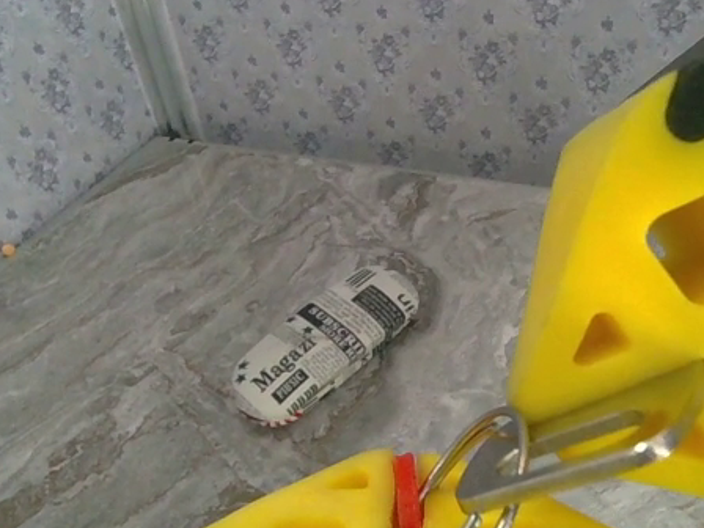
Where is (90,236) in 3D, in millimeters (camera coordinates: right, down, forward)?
(-263, -28, 642)

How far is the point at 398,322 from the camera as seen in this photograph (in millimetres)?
467

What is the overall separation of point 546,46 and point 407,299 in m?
0.32

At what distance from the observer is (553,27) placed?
590 mm

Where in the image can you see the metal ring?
(522, 437)

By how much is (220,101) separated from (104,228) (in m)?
0.26

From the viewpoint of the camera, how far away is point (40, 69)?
2.187ft

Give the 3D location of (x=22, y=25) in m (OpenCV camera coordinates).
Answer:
(-0.330, -0.239, 0.639)

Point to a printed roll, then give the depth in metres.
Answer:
(332, 346), 0.441 metres

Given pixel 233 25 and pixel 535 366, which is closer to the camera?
pixel 535 366

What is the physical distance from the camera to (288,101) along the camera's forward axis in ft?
2.54

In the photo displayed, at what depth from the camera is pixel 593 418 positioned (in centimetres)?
6.2

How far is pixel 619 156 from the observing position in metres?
0.05

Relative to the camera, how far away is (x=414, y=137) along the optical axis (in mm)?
734

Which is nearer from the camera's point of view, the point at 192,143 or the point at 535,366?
the point at 535,366

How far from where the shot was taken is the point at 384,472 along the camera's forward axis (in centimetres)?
8.3

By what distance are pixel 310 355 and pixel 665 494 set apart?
24.4 centimetres

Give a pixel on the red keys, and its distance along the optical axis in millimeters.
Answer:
(403, 509), 72 millimeters

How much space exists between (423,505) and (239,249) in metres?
0.54

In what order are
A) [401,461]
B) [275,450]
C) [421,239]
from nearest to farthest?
1. [401,461]
2. [275,450]
3. [421,239]
